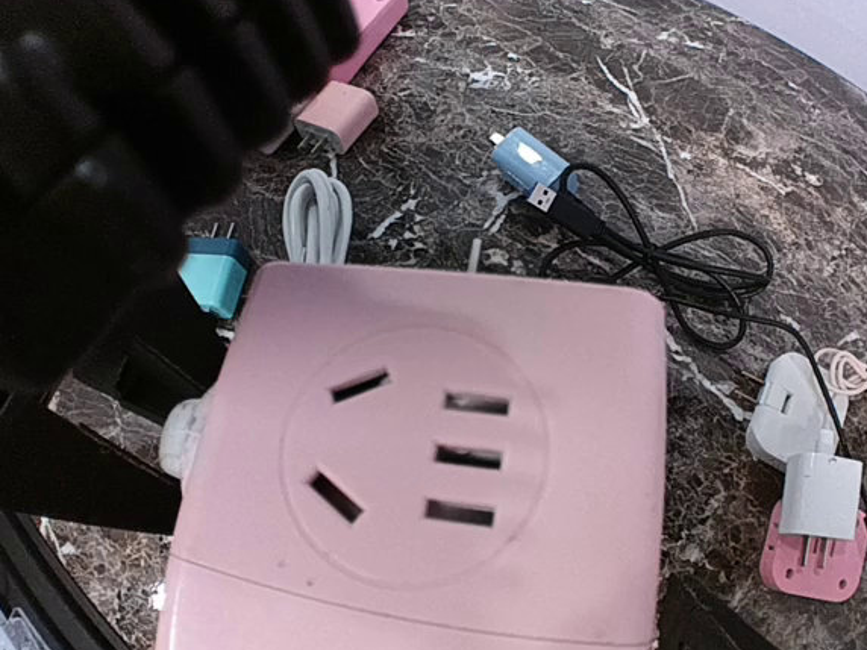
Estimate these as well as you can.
the blue USB plug at (526, 162) height off gripper centerline, wrist view - 59 millimetres up
the blue USB plug at (526, 162) depth estimate - 279 millimetres
end effector lateral offset to the blue USB plug at (526, 162) - 30 millimetres right
